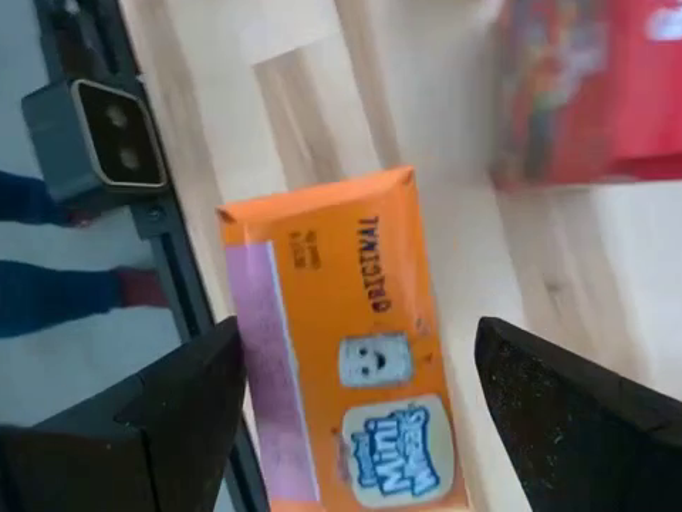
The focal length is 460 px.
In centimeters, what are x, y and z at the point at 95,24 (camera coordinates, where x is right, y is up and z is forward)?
(-12.0, 11.3, 21.8)

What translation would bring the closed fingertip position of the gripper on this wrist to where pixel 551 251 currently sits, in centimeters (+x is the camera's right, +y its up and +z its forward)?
(8.4, 2.1, 9.1)

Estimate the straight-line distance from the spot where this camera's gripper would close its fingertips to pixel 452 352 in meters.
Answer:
0.12

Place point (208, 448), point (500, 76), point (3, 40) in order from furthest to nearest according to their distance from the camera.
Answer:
point (3, 40), point (500, 76), point (208, 448)

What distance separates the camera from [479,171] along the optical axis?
0.661 feet

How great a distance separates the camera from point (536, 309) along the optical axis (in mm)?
204

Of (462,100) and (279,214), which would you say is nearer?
(279,214)

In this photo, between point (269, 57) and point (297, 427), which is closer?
point (297, 427)

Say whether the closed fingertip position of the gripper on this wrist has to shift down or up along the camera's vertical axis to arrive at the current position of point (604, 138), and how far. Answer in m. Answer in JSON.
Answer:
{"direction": "up", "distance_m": 0.042}

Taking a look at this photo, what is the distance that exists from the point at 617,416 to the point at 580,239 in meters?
0.15

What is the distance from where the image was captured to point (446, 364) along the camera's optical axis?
0.21 metres

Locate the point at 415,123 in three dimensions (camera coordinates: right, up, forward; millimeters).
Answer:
(33, 58, 204)

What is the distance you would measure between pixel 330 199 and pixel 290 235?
1.0cm

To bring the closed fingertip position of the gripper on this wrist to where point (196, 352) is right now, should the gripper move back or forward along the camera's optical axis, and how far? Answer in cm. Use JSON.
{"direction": "back", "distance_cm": 2.8}

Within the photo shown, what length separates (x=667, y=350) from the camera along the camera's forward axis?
19.7 cm

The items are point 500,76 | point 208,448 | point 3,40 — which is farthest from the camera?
point 3,40

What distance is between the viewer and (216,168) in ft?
0.73

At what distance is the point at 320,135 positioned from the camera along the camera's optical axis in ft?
0.69

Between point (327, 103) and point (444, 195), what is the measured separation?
0.220 feet

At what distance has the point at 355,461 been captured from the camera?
0.09m

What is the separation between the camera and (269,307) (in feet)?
0.29

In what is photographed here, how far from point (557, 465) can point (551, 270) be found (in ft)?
0.45

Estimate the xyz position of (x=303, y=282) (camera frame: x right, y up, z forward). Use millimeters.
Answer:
(-7, -5, 88)

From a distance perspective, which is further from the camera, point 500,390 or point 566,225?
point 566,225

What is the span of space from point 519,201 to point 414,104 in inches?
2.43

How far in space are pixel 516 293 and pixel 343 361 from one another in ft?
0.46

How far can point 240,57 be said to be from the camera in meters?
0.21
